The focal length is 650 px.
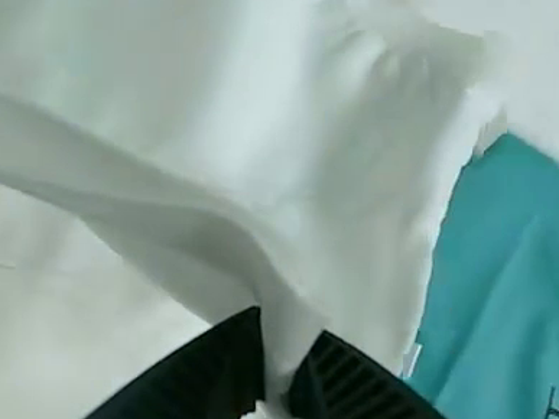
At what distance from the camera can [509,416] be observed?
0.791 ft

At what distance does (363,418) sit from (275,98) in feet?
0.384

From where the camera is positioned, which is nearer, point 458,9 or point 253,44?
point 253,44

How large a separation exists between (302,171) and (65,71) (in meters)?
0.068

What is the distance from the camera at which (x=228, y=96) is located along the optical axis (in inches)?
7.09

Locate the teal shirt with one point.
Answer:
[545, 311]

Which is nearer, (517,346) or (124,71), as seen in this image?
(124,71)

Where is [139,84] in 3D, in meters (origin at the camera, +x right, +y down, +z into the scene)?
(-0.037, -0.033, 0.178)

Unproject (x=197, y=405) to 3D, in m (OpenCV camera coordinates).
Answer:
(-0.011, 0.027, 0.089)

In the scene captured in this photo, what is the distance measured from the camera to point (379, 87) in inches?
7.45

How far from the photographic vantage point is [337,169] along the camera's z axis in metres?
0.185

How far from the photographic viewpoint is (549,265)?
0.231 m

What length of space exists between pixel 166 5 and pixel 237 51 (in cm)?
2.6

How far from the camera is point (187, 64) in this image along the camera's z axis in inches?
7.04

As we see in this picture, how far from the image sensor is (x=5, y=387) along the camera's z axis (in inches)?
8.63

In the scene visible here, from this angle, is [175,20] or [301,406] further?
[175,20]

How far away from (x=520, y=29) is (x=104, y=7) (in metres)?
0.160

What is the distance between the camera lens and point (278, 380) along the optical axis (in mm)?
108
